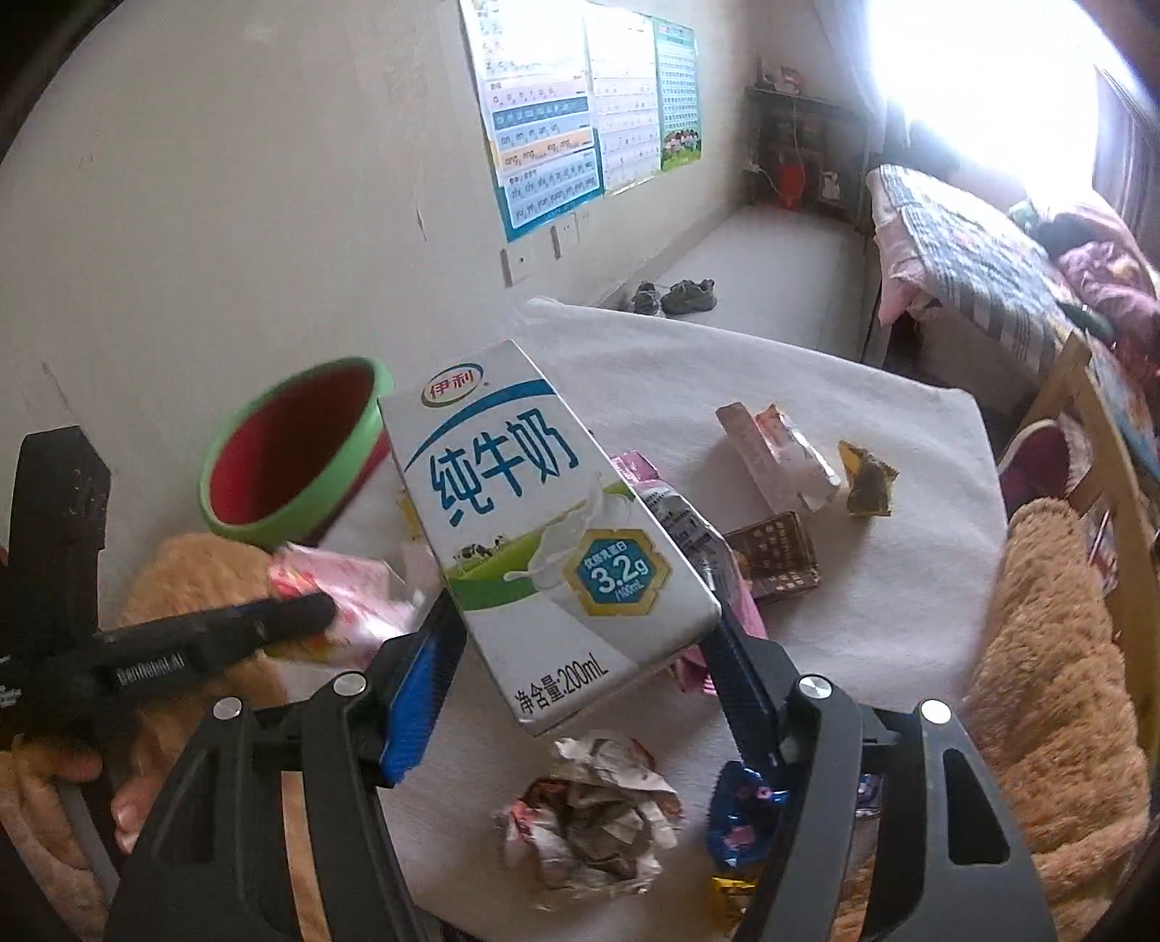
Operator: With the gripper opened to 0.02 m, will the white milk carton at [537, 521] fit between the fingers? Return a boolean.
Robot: false
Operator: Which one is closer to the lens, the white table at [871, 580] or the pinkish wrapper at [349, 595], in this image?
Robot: The pinkish wrapper is nearer.
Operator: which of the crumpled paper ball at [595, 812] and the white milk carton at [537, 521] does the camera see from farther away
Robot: The crumpled paper ball is more distant.
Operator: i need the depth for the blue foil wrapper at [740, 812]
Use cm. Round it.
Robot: About 16 cm.
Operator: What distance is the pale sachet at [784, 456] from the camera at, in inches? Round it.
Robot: 11 in, roughly.
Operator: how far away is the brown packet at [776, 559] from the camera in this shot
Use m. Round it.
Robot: That's 0.25 m.
